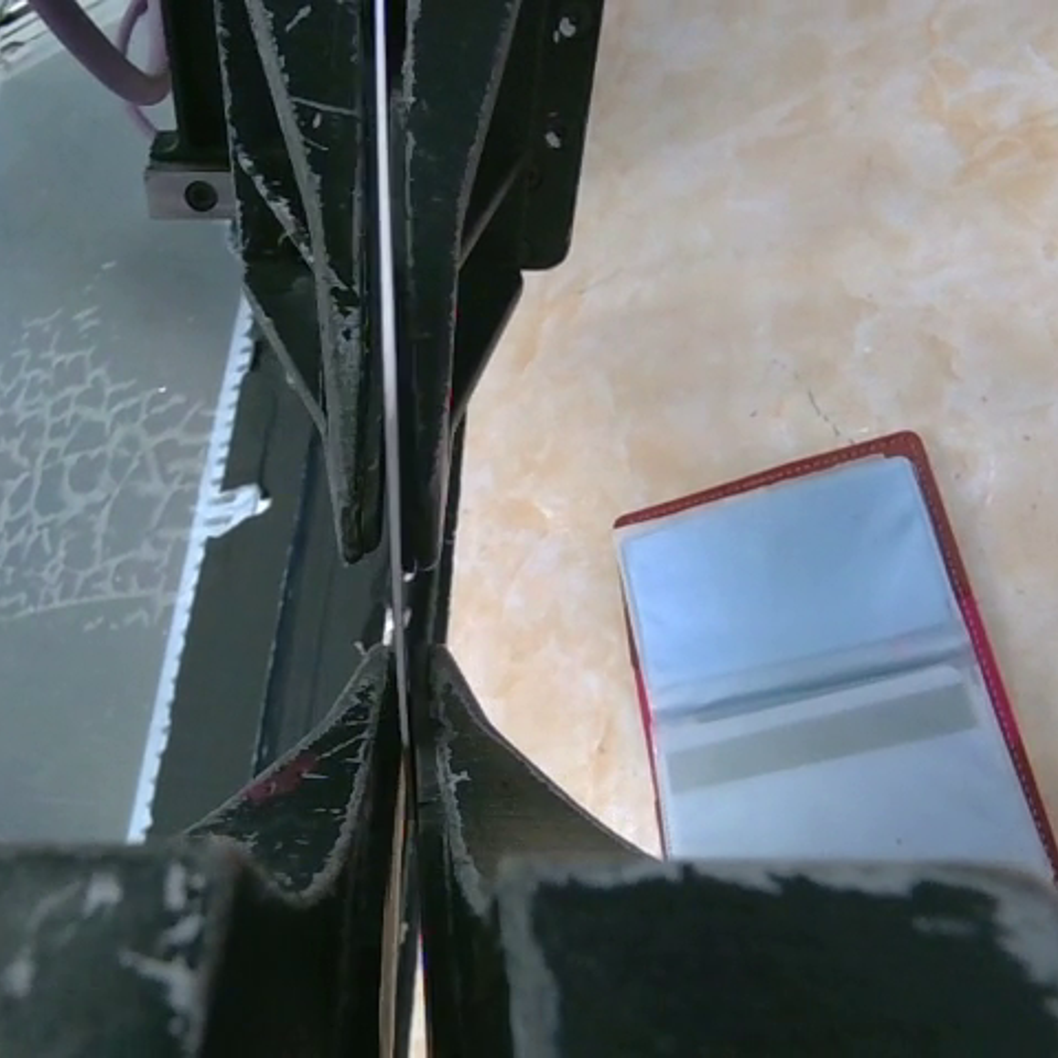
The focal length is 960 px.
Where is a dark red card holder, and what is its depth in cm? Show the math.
Position in the image: (825, 662)
Edges: (651, 757), (994, 659)
Span in the image = √((994 - 651)² + (757 - 659)²) = 357 px
True span ≈ 10.0 cm
Depth = focal length × true span / span in the image = 960 × 10.0 / 357 = 26.9 cm
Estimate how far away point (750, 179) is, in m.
0.38
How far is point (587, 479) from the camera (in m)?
0.36
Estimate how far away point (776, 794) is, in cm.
27.0
